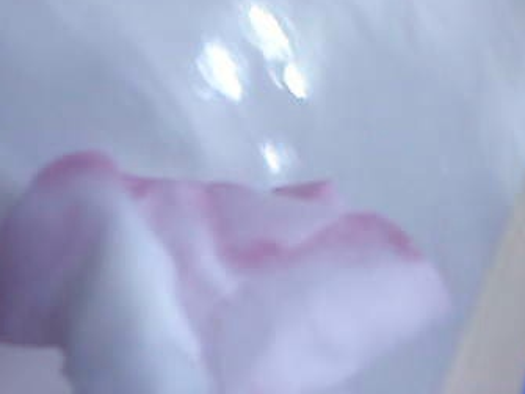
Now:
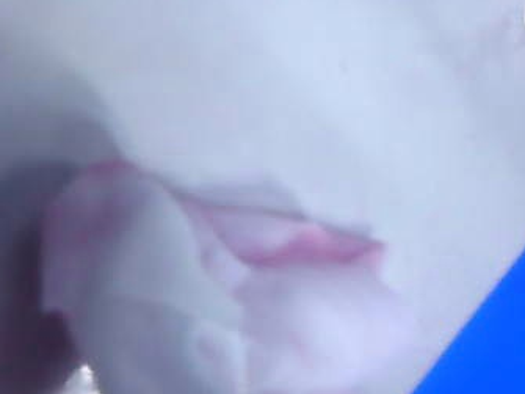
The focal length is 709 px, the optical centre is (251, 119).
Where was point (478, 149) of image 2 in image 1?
out of view
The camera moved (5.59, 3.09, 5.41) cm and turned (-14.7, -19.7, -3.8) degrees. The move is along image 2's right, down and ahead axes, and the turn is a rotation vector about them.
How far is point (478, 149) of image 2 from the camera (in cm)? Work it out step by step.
Match in image 1: out of view, so can't triangulate
Depth ~ 16.3 cm
